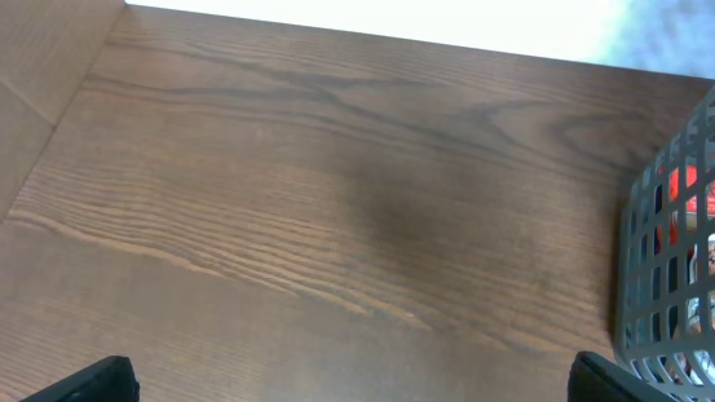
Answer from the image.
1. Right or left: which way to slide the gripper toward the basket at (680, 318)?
Right, I think.
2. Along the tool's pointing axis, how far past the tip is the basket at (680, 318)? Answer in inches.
5.7 in.
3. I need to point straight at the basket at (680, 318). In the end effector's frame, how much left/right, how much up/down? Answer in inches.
Move the gripper 8.7 in to the right and 3.7 in down.
